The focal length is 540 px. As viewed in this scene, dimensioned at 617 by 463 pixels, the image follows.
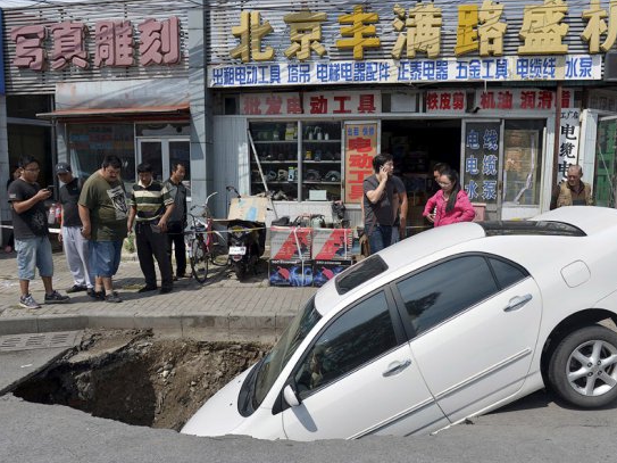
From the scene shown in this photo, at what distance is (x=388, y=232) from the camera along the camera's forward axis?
685 centimetres

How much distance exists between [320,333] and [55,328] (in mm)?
4460

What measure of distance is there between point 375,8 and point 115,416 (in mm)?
7749

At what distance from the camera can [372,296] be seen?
138 inches

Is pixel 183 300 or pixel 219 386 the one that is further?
pixel 183 300

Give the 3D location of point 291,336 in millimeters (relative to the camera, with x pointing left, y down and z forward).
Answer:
(120, 744, 3821)

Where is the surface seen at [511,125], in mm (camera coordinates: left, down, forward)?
(-3759, -1953, 9808)

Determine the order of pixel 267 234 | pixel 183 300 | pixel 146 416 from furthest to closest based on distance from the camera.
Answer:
pixel 267 234 > pixel 183 300 > pixel 146 416

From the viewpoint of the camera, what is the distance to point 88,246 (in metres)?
7.49

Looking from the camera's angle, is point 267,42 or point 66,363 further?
point 267,42

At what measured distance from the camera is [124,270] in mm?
9614

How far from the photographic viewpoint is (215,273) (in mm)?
9094

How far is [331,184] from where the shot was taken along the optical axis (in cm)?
1058

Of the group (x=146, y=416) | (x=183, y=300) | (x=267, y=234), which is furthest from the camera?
(x=267, y=234)

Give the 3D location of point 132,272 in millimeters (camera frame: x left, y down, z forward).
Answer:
(3037, 708, 9402)

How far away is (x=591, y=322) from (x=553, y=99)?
6.86 metres

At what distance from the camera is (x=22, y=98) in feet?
42.6

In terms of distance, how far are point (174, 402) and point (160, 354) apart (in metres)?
0.63

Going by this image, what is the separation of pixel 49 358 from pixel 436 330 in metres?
4.16

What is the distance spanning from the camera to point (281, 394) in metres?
3.36

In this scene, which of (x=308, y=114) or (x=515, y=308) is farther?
(x=308, y=114)

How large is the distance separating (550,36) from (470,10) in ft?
4.57

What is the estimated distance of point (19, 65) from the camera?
1121 cm
